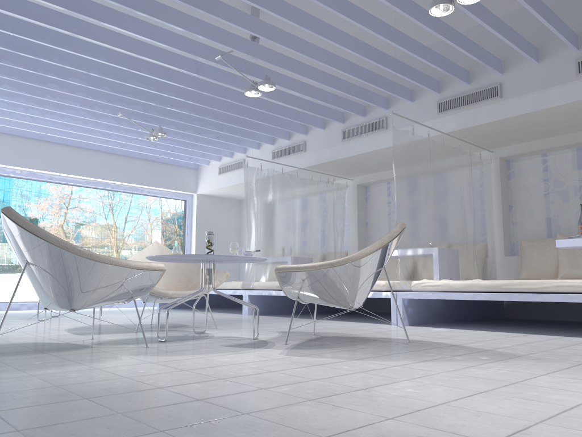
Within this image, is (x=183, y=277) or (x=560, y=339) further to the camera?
(x=183, y=277)

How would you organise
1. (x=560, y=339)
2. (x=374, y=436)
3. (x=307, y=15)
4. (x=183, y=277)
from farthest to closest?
(x=183, y=277), (x=307, y=15), (x=560, y=339), (x=374, y=436)

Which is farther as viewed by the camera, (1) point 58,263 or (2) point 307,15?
(2) point 307,15

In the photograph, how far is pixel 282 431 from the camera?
47.0 inches

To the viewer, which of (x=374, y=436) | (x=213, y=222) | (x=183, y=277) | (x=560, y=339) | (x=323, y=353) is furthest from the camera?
(x=213, y=222)

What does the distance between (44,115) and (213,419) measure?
6.15 metres

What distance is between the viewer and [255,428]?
122 cm

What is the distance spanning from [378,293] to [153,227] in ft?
22.4

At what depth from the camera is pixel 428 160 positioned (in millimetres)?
5094

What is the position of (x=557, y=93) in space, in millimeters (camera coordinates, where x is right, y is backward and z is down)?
(2453, -4643, -1149)

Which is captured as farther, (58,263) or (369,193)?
(369,193)

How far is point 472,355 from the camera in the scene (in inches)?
100.0

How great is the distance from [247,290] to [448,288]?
266 centimetres

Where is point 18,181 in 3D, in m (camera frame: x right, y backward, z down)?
(-4.72, -8.74, -0.64)

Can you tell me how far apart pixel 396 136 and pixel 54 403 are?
391cm

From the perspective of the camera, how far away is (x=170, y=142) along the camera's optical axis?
24.9 feet

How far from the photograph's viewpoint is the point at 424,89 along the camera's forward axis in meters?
5.71

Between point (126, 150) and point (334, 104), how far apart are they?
12.9ft

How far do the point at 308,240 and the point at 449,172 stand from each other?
228 centimetres

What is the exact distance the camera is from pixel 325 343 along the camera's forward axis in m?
3.08

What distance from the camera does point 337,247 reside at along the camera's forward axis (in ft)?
24.3

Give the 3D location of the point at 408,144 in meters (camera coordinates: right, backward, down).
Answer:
(1.14, -4.88, -0.71)

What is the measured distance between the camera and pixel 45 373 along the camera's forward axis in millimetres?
1978
